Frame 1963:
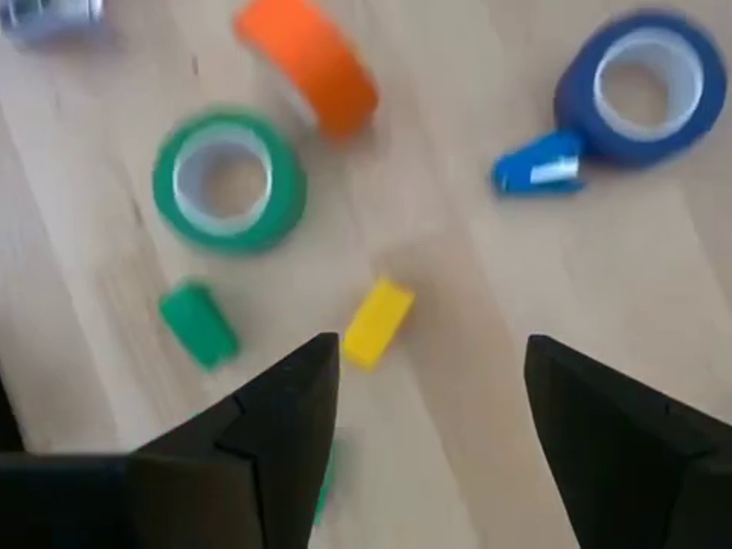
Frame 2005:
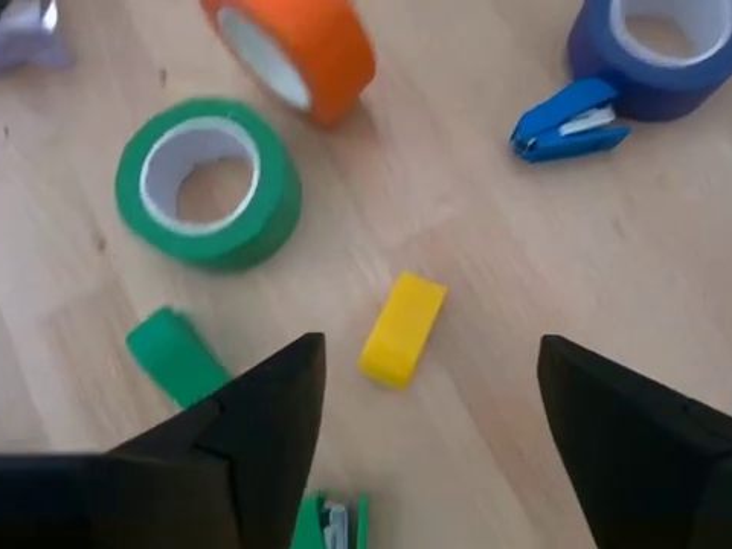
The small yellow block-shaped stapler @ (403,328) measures 1.9 cm across.
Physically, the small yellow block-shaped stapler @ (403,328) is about 3.8 cm in length.
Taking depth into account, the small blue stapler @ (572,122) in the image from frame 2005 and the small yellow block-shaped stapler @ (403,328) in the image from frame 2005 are 9.7 cm apart.
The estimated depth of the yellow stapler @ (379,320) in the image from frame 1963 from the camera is 20.9 cm.
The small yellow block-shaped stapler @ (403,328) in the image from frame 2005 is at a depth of 16.3 cm.
